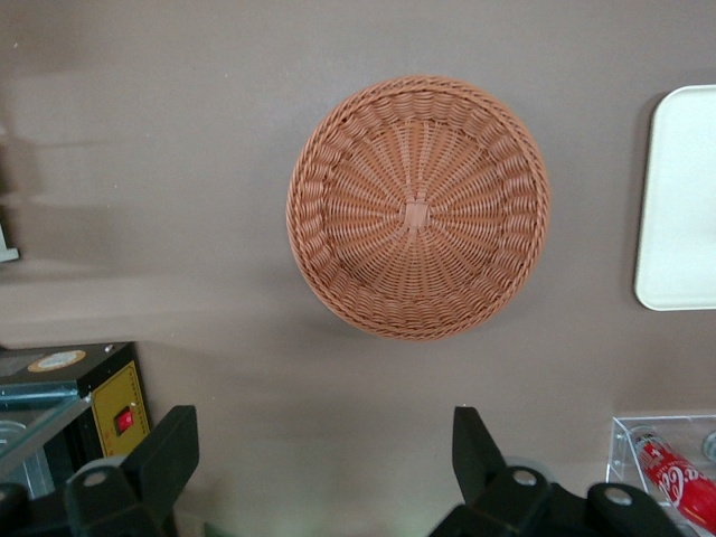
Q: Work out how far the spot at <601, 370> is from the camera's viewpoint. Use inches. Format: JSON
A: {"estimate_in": 22.6}
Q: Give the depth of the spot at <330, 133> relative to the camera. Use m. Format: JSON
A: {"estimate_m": 0.472}
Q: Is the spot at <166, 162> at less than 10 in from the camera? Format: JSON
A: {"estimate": false}
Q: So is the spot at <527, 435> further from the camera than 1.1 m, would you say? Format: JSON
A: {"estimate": false}
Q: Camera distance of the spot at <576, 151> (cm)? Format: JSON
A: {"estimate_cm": 51.3}
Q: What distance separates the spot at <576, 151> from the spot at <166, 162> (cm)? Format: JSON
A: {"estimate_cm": 49.7}
